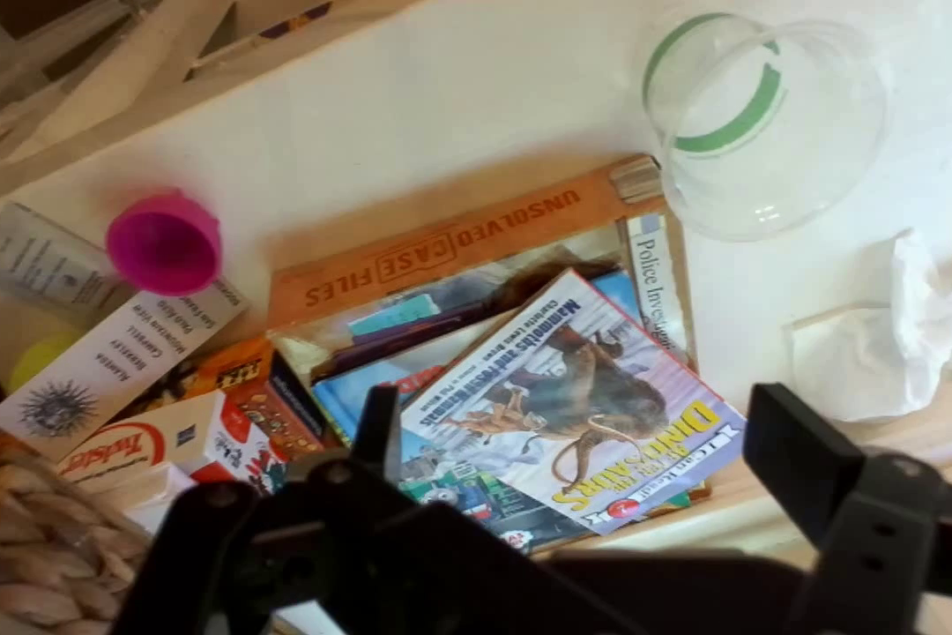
Is the pink cup narrow enough to fit between fingers that open to 10 cm? (yes/no)
Answer: Yes
Compared with the basket at (x=21, y=552), is the pink cup further right or left in the photo?
Answer: Right
In the image, to move the pink cup to the basket at (x=21, y=552), is the direction down or up?
Answer: Down
